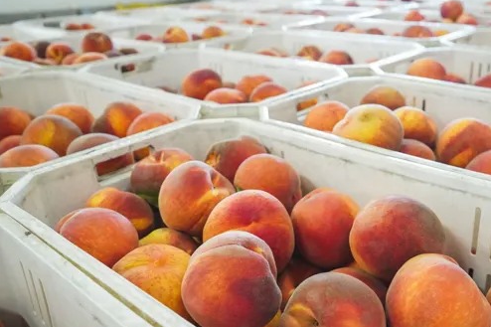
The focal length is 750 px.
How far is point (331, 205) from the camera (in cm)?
71.0
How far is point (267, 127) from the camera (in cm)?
84.8
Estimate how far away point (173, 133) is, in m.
0.86
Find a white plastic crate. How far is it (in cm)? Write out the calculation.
Pixel: (224, 67)
Opposite edges: (84, 69), (345, 77)
Apparent size = sqrt((345 - 84)^2 + (77 - 69)^2) = 261 px
Real size ≈ 44.9 cm
Depth = focal length * real size / apparent size = 750 * 44.9 / 261 = 129.0 cm
